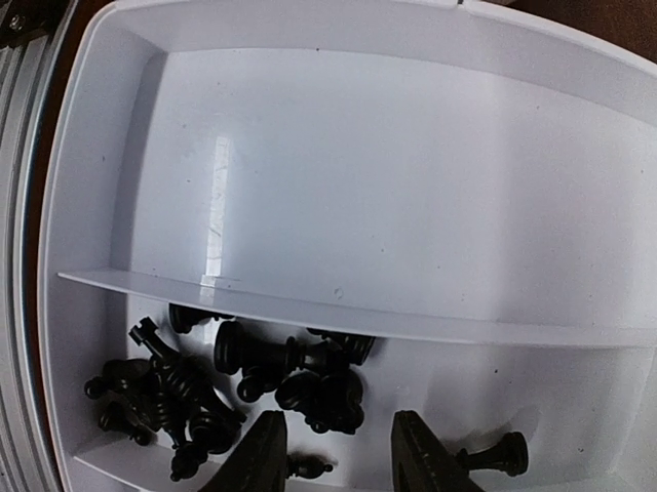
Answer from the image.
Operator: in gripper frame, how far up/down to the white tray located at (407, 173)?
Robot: Up by 6 centimetres
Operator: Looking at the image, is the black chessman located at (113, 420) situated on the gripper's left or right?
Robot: Left
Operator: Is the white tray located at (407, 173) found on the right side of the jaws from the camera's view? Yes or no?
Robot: Yes
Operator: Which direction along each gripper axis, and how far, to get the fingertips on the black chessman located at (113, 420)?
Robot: Left by 10 centimetres, then down by 3 centimetres, then forward by 1 centimetre
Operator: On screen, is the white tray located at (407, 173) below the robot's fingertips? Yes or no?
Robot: No
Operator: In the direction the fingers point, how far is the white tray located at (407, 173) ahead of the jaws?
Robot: About 6 centimetres
